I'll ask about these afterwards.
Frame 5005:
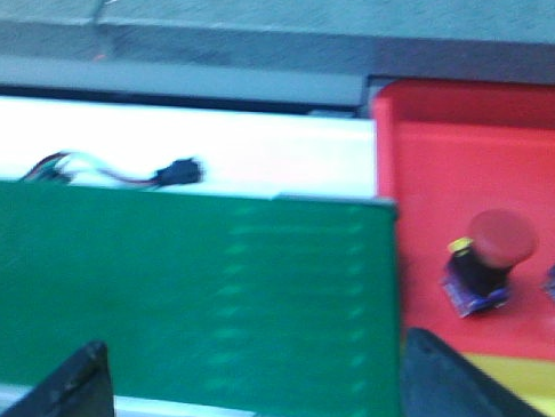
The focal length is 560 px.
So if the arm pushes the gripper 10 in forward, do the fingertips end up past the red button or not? yes
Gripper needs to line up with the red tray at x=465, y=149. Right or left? right
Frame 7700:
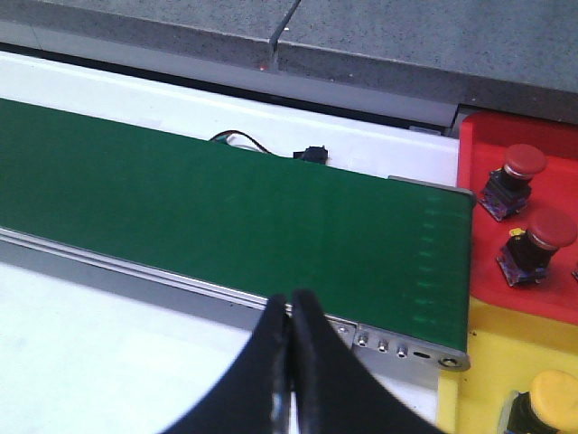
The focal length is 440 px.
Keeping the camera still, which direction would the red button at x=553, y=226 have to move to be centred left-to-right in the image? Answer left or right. left
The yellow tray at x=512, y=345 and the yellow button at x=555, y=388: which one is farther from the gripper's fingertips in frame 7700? the yellow tray
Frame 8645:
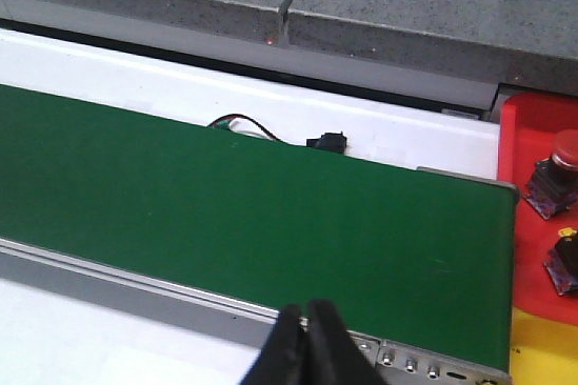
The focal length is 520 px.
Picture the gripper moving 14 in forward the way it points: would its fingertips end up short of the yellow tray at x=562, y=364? no
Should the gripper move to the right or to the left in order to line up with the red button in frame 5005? right
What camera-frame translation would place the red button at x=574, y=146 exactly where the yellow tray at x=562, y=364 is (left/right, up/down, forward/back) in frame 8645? left by 1.1 in, down by 6.4 in, back by 1.4 in
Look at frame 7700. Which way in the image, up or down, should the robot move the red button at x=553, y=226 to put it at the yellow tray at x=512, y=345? down
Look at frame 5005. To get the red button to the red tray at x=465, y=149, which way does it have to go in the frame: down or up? up
